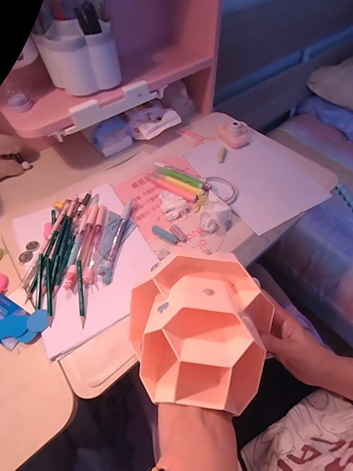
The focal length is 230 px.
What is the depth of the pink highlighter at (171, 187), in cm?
50.7
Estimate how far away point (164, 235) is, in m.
0.437
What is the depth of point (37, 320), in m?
0.350
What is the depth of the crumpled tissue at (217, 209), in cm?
44.1
